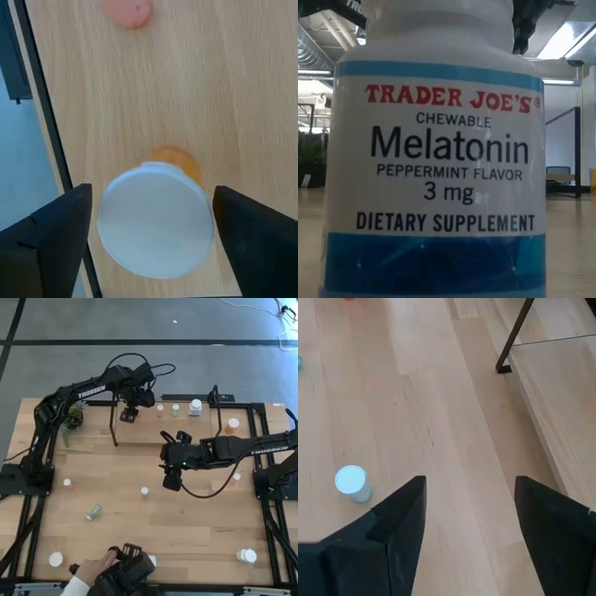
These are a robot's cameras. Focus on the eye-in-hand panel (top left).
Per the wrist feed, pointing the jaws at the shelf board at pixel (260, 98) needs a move up.
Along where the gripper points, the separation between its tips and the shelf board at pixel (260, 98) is 49 mm.
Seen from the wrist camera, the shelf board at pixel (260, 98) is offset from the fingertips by 60 mm to the right.
